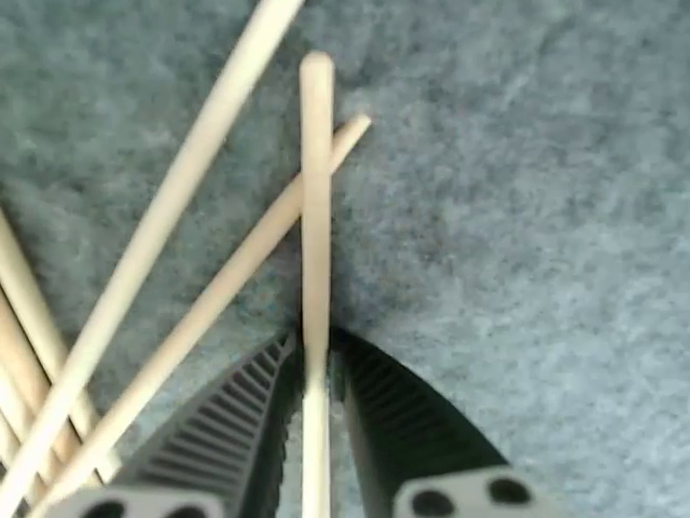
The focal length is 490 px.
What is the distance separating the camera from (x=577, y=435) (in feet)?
0.48

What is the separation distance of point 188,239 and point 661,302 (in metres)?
0.12

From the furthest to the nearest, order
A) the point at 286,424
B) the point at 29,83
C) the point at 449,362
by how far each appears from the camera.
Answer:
the point at 449,362 → the point at 286,424 → the point at 29,83

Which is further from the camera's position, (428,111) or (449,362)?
(449,362)

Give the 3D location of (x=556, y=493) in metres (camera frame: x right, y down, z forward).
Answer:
(0.071, 0.077, 0.161)

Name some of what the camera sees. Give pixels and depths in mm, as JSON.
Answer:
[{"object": "single chopstick", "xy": [315, 194], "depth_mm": 96}]

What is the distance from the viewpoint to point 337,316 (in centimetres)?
11.6

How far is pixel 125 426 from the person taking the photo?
0.404 feet

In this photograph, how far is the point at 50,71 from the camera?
85 mm

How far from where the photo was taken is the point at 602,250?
114 millimetres

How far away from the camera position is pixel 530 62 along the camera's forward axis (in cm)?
9.1

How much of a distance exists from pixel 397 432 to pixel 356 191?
0.157 feet

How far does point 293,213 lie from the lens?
101 mm

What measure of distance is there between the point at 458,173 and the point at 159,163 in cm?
6.0

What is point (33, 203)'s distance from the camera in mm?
97

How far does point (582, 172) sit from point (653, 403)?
84mm

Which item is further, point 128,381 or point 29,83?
point 128,381

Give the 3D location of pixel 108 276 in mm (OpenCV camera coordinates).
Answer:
(-51, 4, 106)
